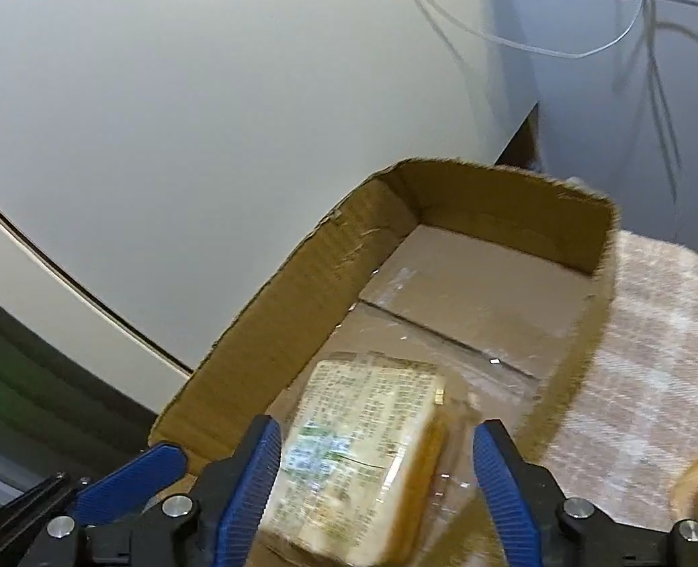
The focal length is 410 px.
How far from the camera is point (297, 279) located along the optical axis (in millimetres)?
270

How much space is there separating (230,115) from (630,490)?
0.336 m

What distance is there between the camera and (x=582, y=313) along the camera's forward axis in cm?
14.6

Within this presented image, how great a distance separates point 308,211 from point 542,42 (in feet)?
1.554

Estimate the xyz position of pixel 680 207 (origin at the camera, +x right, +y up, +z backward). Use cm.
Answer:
(55.1, 14.5, -52.3)

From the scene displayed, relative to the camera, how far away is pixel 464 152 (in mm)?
486

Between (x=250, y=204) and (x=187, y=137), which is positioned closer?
(x=187, y=137)

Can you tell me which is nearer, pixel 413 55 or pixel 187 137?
pixel 187 137

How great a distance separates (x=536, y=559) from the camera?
0.193 feet

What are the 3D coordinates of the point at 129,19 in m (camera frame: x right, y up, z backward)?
(-0.145, 0.177, -0.203)

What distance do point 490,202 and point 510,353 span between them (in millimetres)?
97

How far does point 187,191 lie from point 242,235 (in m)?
0.058

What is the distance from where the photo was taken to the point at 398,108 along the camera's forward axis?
1.283ft

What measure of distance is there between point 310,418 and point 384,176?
0.172 m

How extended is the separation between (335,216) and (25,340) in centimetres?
31.7

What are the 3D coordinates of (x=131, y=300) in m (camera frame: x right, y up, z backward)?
(-0.151, -0.009, -0.260)

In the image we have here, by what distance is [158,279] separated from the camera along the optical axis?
0.271 m

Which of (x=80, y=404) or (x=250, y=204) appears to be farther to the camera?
(x=80, y=404)

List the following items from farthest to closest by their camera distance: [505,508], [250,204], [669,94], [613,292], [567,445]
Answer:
1. [669,94]
2. [250,204]
3. [613,292]
4. [567,445]
5. [505,508]

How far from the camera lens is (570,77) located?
52.0 centimetres

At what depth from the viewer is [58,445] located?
1.129 feet

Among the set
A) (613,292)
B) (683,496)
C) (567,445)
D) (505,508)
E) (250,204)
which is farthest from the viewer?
(250,204)

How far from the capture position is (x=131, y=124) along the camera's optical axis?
0.230m
